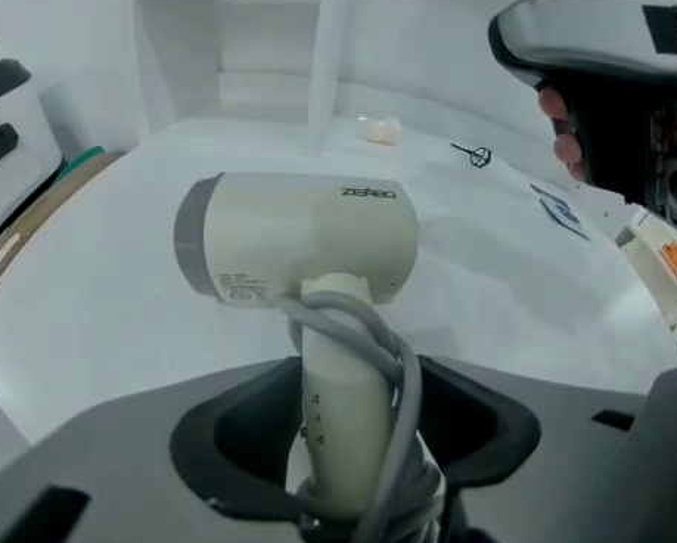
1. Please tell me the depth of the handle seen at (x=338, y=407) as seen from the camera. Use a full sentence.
From the look of it, the handle seen at (x=338, y=407) is 0.077 m from the camera.
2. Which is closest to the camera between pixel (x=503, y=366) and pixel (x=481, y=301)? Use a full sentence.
Looking at pixel (x=503, y=366) and pixel (x=481, y=301), what sits nearer the lens is pixel (x=503, y=366).
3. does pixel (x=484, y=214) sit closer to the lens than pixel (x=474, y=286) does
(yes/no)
no
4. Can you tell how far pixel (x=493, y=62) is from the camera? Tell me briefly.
The distance between the lens and pixel (x=493, y=62) is 0.278 m.
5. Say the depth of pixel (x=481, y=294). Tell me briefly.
From the lens, pixel (x=481, y=294) is about 0.186 m away.
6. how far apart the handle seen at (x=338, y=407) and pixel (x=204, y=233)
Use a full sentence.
The estimated distance from pixel (x=204, y=233) to the handle seen at (x=338, y=407) is 0.093 m.
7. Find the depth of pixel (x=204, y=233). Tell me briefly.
Along the camera's viewing axis, pixel (x=204, y=233) is 0.094 m out.
